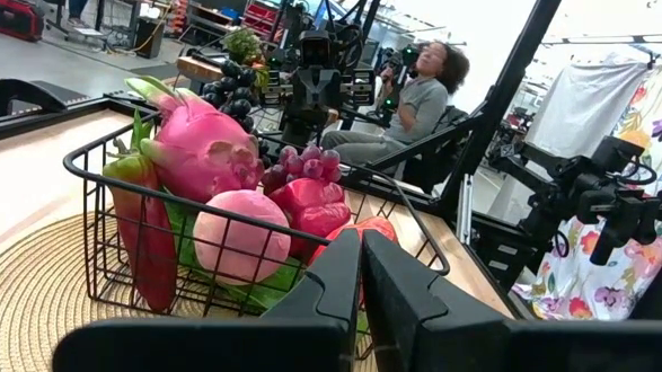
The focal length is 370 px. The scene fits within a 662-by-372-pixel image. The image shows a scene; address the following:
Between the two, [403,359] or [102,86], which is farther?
[102,86]

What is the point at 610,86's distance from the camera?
243.0 centimetres

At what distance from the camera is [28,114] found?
524 millimetres

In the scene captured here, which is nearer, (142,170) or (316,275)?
(316,275)

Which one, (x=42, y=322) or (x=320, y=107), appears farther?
(x=320, y=107)

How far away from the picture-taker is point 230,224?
0.267m

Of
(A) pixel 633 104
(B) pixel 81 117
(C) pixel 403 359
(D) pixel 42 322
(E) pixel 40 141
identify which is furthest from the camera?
(A) pixel 633 104

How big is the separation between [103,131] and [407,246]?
0.534 meters

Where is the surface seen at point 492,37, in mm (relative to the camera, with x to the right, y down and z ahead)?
(1954, -1799, 4368)

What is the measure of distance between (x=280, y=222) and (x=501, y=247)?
0.679 m

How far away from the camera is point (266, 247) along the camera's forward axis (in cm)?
27.3

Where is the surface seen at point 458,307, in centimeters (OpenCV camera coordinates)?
(2.2, 2.1, 6.2)

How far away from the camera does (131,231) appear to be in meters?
0.276

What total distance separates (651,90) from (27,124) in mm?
2846

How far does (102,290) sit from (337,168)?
233 mm

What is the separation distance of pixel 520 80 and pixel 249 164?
0.602 meters

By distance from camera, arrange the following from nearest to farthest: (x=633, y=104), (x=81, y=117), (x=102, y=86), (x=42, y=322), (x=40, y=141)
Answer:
(x=42, y=322)
(x=40, y=141)
(x=81, y=117)
(x=633, y=104)
(x=102, y=86)

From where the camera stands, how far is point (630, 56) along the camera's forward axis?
7.720 ft

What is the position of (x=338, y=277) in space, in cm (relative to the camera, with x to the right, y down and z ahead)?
(0.2, 1.8, 7.3)

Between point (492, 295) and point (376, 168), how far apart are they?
0.332 meters

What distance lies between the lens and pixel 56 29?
14.704ft

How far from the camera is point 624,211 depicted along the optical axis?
0.637m

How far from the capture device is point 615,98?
2.360 metres
